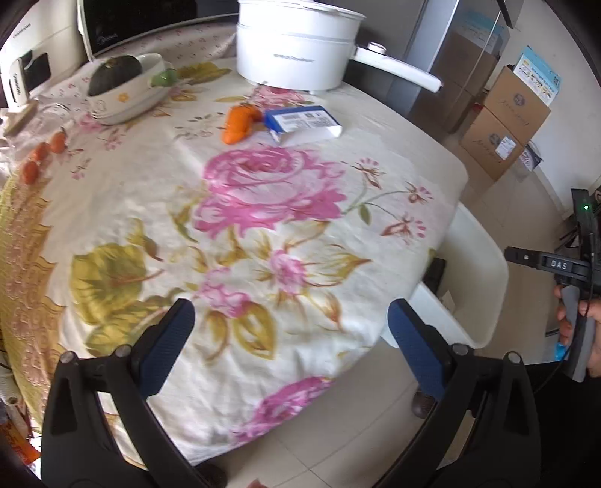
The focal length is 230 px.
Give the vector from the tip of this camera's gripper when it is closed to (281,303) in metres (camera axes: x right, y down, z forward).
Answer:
(-0.008, 0.022, 0.058)

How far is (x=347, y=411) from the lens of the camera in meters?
0.39

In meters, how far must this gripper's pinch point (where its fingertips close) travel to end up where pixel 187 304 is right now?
0.06

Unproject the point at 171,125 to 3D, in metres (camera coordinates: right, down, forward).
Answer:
(-0.173, -0.163, 0.278)

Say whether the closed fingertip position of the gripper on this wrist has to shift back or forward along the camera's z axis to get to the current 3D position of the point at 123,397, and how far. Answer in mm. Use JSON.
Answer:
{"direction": "back", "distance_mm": 90}

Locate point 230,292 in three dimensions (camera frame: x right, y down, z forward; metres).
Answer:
(-0.050, 0.047, 0.188)

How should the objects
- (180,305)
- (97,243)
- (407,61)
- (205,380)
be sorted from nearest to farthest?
(180,305), (205,380), (97,243), (407,61)

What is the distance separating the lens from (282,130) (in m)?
0.26

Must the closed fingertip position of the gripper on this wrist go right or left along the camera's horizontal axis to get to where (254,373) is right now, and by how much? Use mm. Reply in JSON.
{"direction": "left", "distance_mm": 28}

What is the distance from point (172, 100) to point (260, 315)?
14.78 inches

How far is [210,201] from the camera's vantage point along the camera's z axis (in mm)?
229

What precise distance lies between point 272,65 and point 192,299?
0.36 meters

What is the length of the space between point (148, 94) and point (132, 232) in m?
0.23

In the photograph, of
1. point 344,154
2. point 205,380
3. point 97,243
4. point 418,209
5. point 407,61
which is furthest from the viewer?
point 407,61

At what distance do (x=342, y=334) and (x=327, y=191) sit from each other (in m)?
0.15

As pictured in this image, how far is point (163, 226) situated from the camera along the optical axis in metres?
0.21

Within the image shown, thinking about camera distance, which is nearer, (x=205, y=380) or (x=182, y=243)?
(x=205, y=380)

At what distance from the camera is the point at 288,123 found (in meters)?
0.27

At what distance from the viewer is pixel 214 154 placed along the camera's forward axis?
25.6cm

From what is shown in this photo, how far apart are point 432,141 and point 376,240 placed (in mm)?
292

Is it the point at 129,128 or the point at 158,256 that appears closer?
the point at 158,256

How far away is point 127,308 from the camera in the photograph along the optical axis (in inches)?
6.39

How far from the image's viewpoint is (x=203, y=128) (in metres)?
0.28

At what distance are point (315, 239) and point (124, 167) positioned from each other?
259 mm

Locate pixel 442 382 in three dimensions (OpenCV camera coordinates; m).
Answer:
(0.052, 0.050, 0.054)

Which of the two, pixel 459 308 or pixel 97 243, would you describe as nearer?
pixel 97 243

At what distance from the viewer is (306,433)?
14.10 inches
